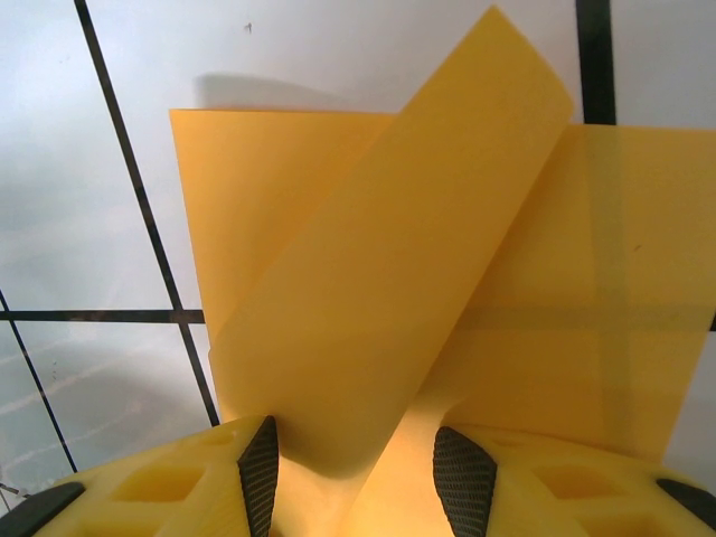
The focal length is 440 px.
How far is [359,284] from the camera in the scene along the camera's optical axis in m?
0.076

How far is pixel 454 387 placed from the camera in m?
0.077

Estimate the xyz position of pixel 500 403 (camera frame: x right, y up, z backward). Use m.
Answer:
(0.024, -0.022, -0.074)

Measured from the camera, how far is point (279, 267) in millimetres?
82

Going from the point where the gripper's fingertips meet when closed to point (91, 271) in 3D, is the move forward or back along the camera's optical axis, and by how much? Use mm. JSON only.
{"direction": "forward", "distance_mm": 24}

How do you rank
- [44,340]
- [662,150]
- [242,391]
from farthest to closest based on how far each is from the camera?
[44,340], [242,391], [662,150]

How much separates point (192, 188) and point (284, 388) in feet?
0.147

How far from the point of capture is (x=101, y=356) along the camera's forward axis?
0.130 m

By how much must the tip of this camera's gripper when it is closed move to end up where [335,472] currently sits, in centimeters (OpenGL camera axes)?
(-0.7, -0.9, -0.2)

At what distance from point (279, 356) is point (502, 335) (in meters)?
0.044

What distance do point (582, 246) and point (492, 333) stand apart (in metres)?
0.019

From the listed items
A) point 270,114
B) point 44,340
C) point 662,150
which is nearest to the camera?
point 662,150

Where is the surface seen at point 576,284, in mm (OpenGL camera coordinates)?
(31, -2, -62)

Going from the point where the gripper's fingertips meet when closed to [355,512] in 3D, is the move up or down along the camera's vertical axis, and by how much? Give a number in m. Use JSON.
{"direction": "down", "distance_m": 0.021}

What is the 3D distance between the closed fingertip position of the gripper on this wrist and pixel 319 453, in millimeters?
11

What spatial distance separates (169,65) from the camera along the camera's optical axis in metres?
0.082

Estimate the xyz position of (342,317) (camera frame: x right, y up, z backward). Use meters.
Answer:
(-0.003, -0.008, -0.079)

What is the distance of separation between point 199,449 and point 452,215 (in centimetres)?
5.6

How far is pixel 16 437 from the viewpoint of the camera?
184mm

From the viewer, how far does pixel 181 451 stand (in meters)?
0.073

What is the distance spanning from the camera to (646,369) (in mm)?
62

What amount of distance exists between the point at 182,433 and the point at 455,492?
78 mm

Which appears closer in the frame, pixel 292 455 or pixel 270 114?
pixel 270 114

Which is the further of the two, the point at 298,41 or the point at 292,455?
the point at 292,455

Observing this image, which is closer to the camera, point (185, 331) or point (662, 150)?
point (662, 150)

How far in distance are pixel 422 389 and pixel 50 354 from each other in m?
0.130

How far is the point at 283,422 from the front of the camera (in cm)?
9.5
